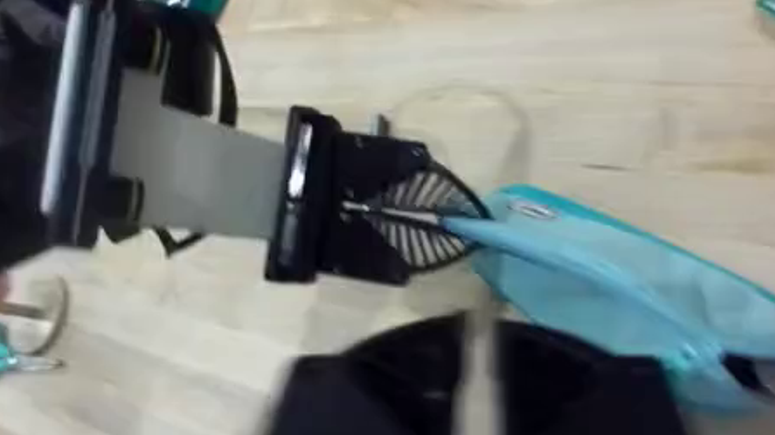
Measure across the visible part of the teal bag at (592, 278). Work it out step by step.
Real span: about 17.8 cm
Endpoints: (471, 218), (764, 365)
Apparent span = sqrt((764 - 471)^2 + (365 - 218)^2) = 328 px
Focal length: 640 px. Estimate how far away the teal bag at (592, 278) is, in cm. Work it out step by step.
Depth = focal length * real span / apparent span = 640 * 17.8 / 328 = 34.7 cm
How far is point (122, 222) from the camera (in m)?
0.26
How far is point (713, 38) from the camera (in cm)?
43.6
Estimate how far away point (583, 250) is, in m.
0.34
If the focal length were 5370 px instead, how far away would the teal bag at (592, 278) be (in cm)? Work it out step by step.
Depth = focal length * real span / apparent span = 5370 * 17.8 / 328 = 291.4 cm
